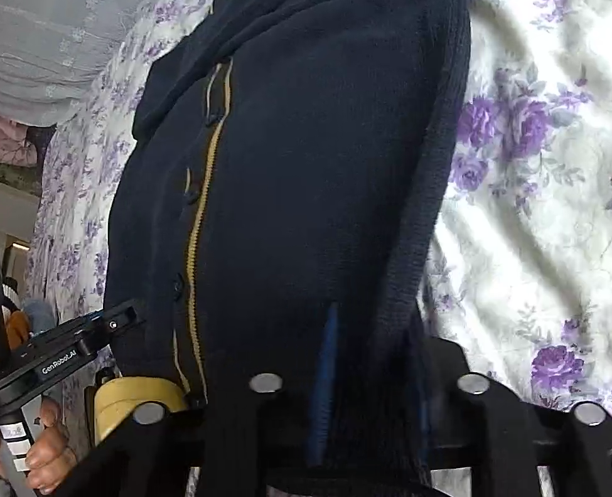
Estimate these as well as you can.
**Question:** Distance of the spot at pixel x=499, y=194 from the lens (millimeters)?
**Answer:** 112 mm

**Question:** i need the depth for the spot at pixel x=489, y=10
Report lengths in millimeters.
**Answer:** 125 mm

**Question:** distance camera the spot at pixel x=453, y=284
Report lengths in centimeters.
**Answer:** 12 cm

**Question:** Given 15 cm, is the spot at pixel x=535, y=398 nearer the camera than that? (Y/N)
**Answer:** Y

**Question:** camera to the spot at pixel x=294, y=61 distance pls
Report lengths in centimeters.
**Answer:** 20 cm

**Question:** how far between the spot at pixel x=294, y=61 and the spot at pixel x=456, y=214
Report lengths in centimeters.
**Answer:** 13 cm

